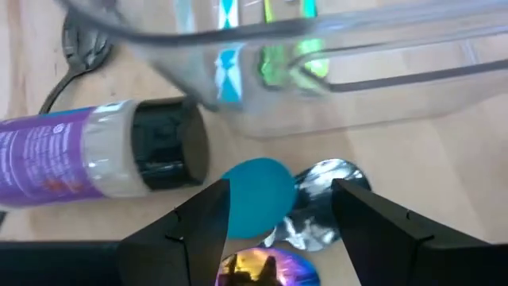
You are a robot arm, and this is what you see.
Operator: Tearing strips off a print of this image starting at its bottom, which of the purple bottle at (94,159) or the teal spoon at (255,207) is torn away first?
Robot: the teal spoon
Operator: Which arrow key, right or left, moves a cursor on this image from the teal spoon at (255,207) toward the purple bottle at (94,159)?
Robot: left
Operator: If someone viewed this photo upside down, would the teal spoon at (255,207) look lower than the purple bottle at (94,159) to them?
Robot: no
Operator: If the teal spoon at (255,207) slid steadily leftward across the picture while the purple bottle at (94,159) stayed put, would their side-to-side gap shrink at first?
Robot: yes
